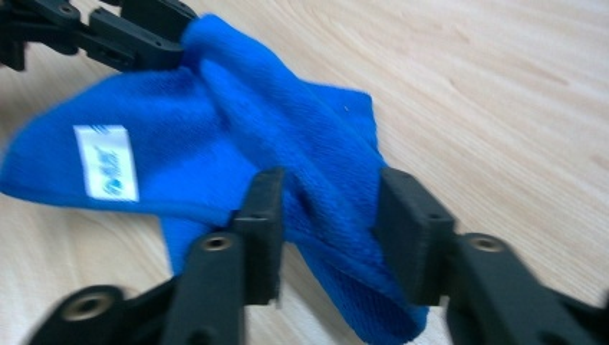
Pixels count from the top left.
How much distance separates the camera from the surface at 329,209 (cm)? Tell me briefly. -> It's roughly 11.3 cm from the lens.
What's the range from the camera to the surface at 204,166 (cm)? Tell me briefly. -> 16.4 cm from the camera.
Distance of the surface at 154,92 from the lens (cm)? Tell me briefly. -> Looks like 16.2 cm.
